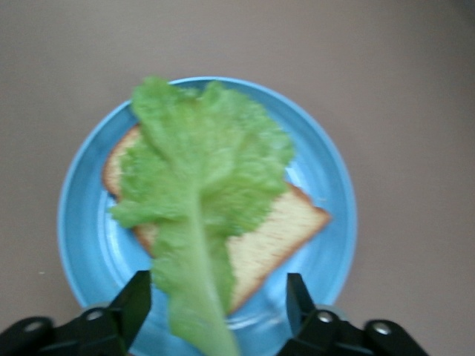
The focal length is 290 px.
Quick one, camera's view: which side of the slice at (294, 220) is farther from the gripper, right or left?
right
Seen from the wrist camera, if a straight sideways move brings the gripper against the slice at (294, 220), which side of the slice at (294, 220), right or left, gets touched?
left
